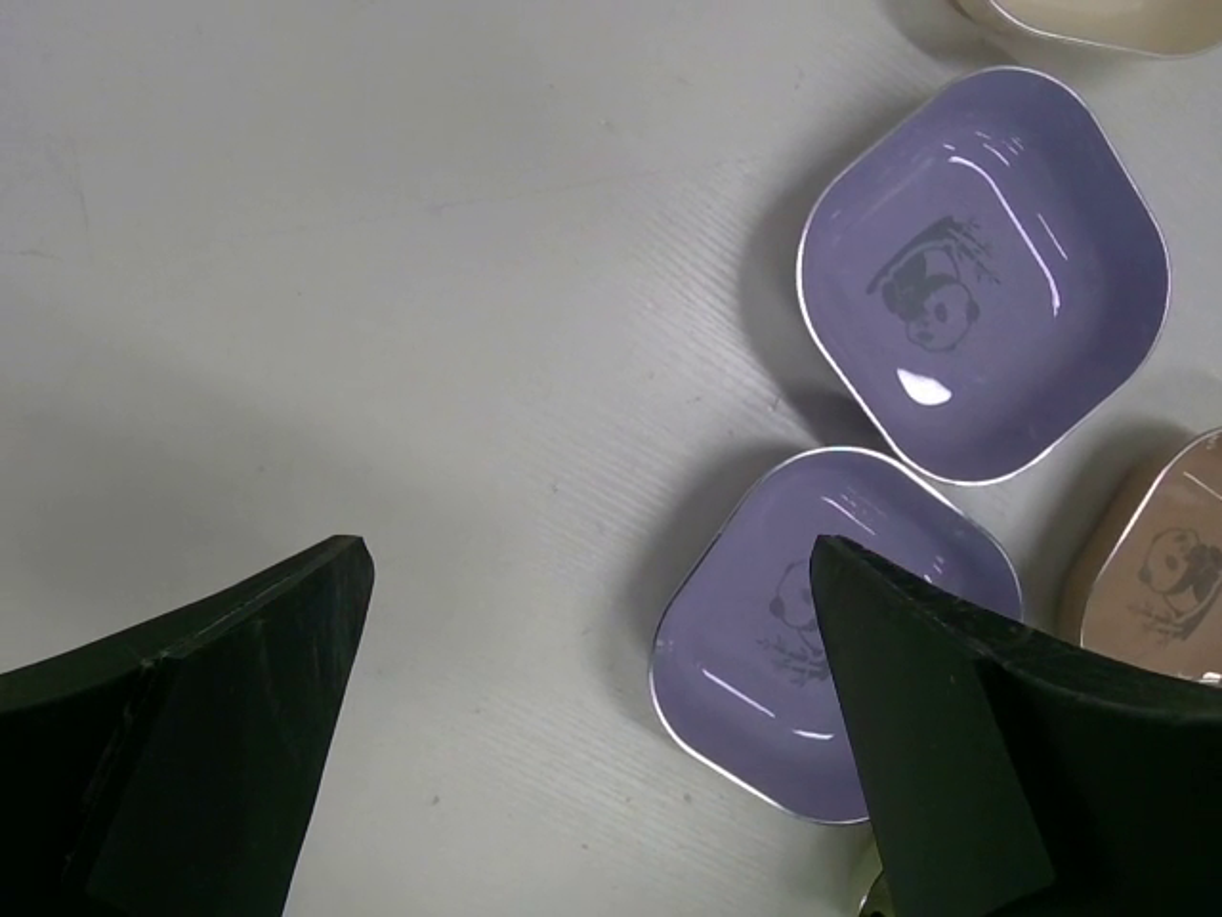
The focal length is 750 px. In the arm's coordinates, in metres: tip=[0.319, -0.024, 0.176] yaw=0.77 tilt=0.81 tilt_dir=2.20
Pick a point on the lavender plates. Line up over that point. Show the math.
Lavender plates: pixel (760, 621)
Where the gripper would land: (544, 472)
Error right in the picture ≈ 0.095 m
Error up in the picture ≈ -0.069 m
Picture right, in the arm's axes = (cos(yaw), sin(yaw)) = (cos(0.77), sin(0.77)) = (0.718, 0.696)
Picture up, in the arm's axes = (-sin(yaw), cos(yaw)) = (-0.696, 0.718)
Move = error right × picture right + error up × picture up = 0.095 × (0.718, 0.696) + (-0.069) × (-0.696, 0.718) = (0.116, 0.017) m
Target = tip + move = (0.319, -0.024) + (0.116, 0.017) = (0.435, -0.007) m
Length of the move = √(0.116² + 0.017²) = 0.117 m
Lined up already (within 0.02 m)? 0.117 ≥ 0.02, so no
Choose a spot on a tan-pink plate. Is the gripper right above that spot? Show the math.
Tan-pink plate: pixel (1165, 564)
Where the gripper would land: (544, 472)
Error right in the picture ≈ 0.299 m
Error up in the picture ≈ -0.051 m
Picture right, in the arm's axes = (cos(yaw), sin(yaw)) = (cos(0.77), sin(0.77)) = (0.718, 0.696)
Picture up, in the arm's axes = (-sin(yaw), cos(yaw)) = (-0.696, 0.718)
Move = error right × picture right + error up × picture up = 0.299 × (0.718, 0.696) + (-0.051) × (-0.696, 0.718) = (0.250, 0.171) m
Target = tip + move = (0.319, -0.024) + (0.250, 0.171) = (0.569, 0.147) m
Length of the move = √(0.250² + 0.171²) = 0.303 m
Lined up (within 0.02 m)? 0.303 ≥ 0.02, so no
